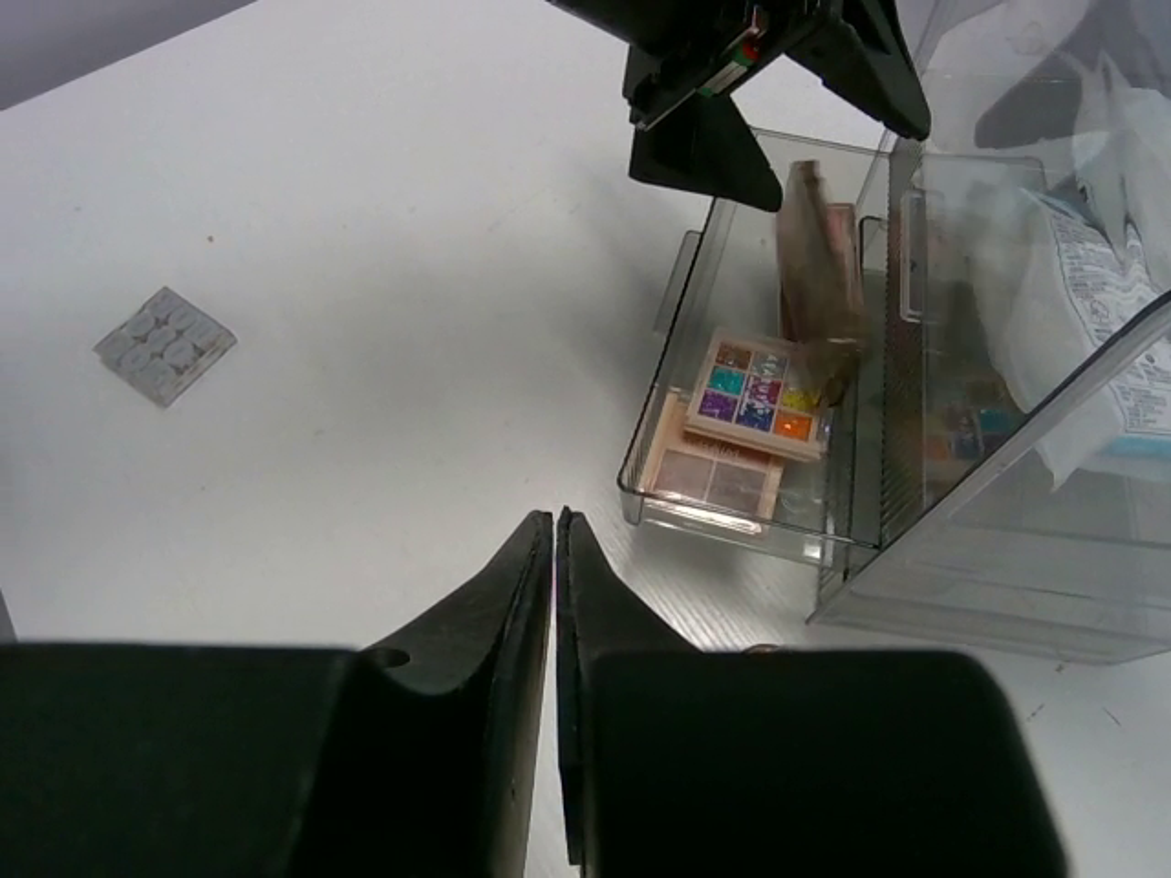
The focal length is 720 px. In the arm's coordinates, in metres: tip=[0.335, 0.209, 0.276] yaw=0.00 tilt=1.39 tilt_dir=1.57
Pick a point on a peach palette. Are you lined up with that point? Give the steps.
Peach palette: at (712, 481)
Spot straight below the gripper: (587, 717)
Error right in the image ≈ 0.066 m
Error up in the image ≈ 0.104 m
Image right, in the arm's axes = (cos(yaw), sin(yaw)) = (cos(0.00), sin(0.00)) = (1.000, 0.000)
Image up, in the arm's axes = (-sin(yaw), cos(yaw)) = (0.000, 1.000)
Move = error right · image right + error up · image up = 0.066 · (1.000, 0.000) + 0.104 · (0.000, 1.000) = (0.066, 0.104) m
Goal = tip + move = (0.335, 0.209) + (0.066, 0.104) = (0.401, 0.313) m
Length of the move = √(0.066² + 0.104²) = 0.123 m
Lined up (within 0.02 m)? 0.123 ≥ 0.02, so no
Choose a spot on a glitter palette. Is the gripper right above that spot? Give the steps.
Glitter palette: at (751, 392)
Spot straight below the gripper: (587, 717)
Error right in the image ≈ 0.088 m
Error up in the image ≈ 0.150 m
Image right, in the arm's axes = (cos(yaw), sin(yaw)) = (cos(0.00), sin(0.00)) = (1.000, 0.000)
Image up, in the arm's axes = (-sin(yaw), cos(yaw)) = (0.000, 1.000)
Move = error right · image right + error up · image up = 0.088 · (1.000, 0.000) + 0.150 · (0.000, 1.000) = (0.088, 0.150) m
Goal = tip + move = (0.335, 0.209) + (0.088, 0.150) = (0.423, 0.359) m
Length of the move = √(0.088² + 0.150²) = 0.174 m
Lined up (within 0.02 m)? 0.174 ≥ 0.02, so no
